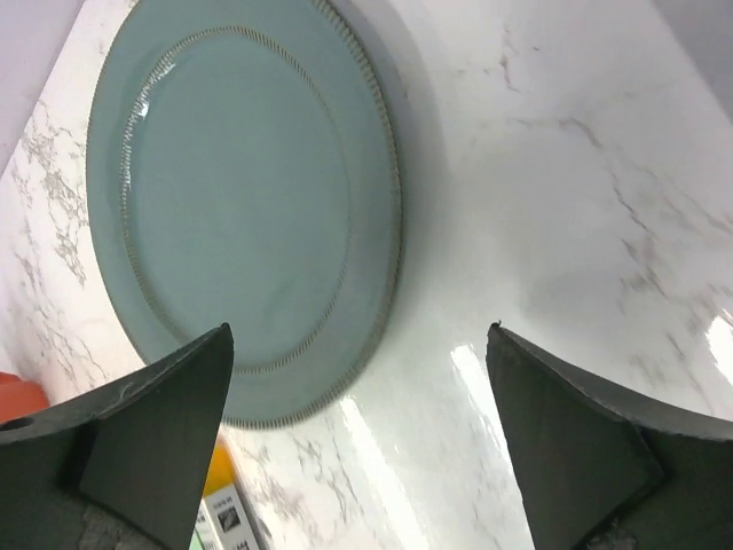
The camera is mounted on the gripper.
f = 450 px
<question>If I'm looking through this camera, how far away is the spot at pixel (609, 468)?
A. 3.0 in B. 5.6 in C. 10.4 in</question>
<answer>A</answer>
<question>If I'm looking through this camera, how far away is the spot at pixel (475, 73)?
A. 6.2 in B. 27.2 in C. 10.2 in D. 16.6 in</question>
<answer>A</answer>
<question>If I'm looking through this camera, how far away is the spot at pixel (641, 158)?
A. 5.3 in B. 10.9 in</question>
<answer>A</answer>
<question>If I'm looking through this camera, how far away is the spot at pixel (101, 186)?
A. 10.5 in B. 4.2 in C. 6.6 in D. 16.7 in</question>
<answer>A</answer>
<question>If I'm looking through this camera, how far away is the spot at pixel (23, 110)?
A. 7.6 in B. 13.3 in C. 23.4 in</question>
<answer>B</answer>
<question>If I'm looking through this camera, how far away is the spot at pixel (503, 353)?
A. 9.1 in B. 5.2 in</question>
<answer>B</answer>
